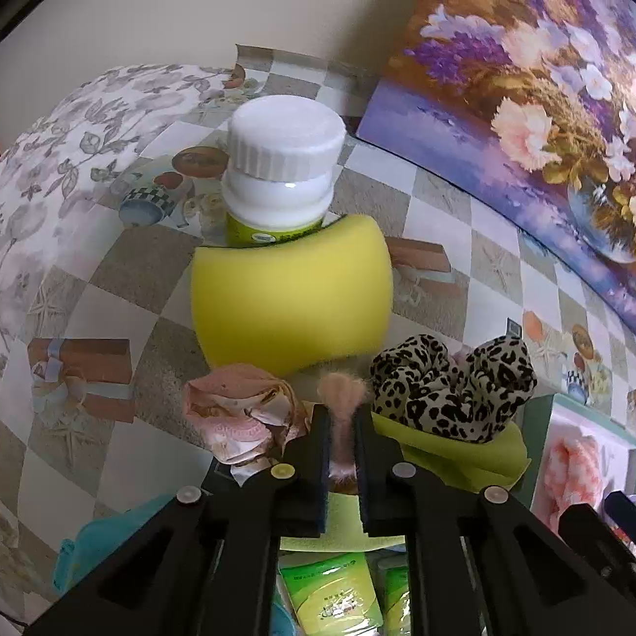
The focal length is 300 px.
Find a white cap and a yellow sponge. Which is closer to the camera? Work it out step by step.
White cap: pixel (283, 138), depth ≈ 9.6 cm
Yellow sponge: pixel (285, 307), depth ≈ 12.9 cm
Compare the depths: 9.6 < 12.9
Closer to the camera: white cap
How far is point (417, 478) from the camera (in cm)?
7.4
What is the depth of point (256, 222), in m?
0.13
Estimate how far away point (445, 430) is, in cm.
12.3
